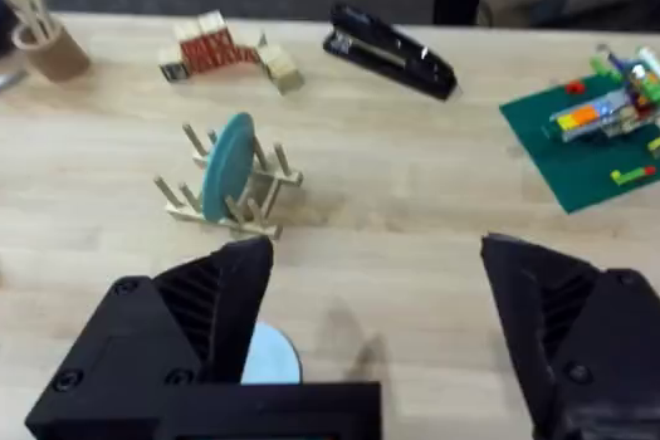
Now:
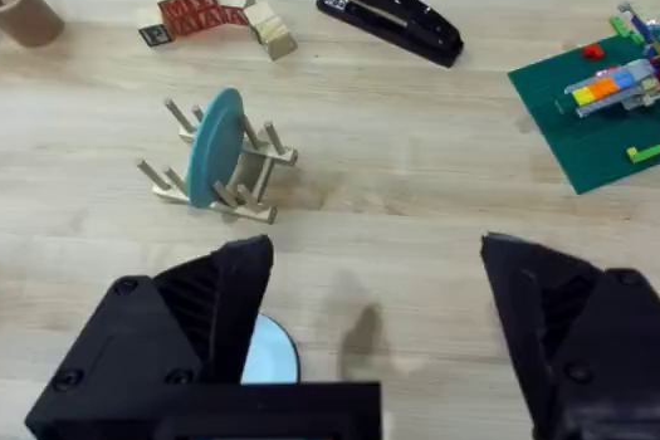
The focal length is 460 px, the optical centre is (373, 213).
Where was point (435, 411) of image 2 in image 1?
[435, 419]
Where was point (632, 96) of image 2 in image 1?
[612, 123]
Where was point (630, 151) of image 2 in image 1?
[614, 174]
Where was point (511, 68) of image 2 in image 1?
[501, 101]
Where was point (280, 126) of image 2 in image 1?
[288, 150]
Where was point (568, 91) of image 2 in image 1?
[553, 118]
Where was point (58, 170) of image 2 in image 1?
[78, 190]
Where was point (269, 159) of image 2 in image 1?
[277, 180]
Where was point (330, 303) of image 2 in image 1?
[332, 314]
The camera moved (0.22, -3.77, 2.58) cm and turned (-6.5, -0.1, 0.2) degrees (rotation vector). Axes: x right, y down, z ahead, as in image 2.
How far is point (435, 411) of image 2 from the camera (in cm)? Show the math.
In image 1: (435, 419)
Lens distortion: small
With the camera's turn undone = (435, 419) rotated by (6.5, 0.1, -0.2) degrees = (434, 359)
Disparity in y = 359 − 411 = -52 px
Pixels from centre = 359 − 213 = 146 px
Depth = (focal length × move down − pixels from centre × move ahead) ÷ disparity = (460 × (-3.77) − 146 × 2.58) ÷ (-52) = (-1734.2 − 376.68) ÷ (-52) = -2110.88 ÷ (-52) = 40.6 cm
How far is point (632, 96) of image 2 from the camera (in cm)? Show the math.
In image 1: (612, 123)
Lens distortion: small
With the camera's turn undone = (612, 123) rotated by (6.5, 0.1, -0.2) degrees = (620, 66)
Disparity in y = 66 − 96 = -30 px
Pixels from centre = 66 − 213 = -147 px
Depth = (focal length × move down − pixels from centre × move ahead) ÷ disparity = (460 × (-3.77) − (-147) × 2.58) ÷ (-30) = (-1734.2 − (-379.26)) ÷ (-30) = -1354.94 ÷ (-30) = 45.2 cm
